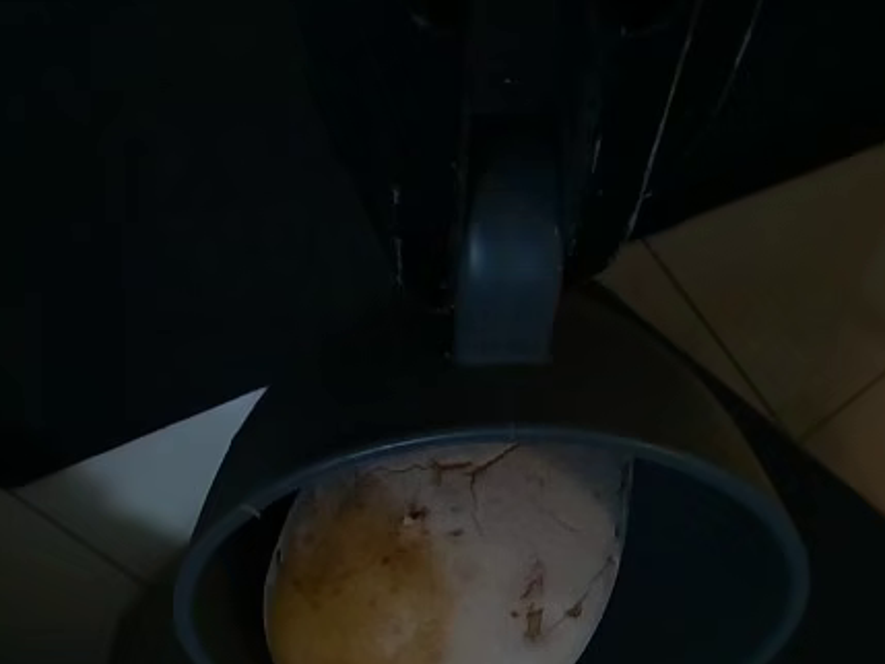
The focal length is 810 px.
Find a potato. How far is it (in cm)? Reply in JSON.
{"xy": [442, 582], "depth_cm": 10.9}
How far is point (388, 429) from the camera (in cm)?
8.6
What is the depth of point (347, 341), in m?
0.111
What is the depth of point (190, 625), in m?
0.118
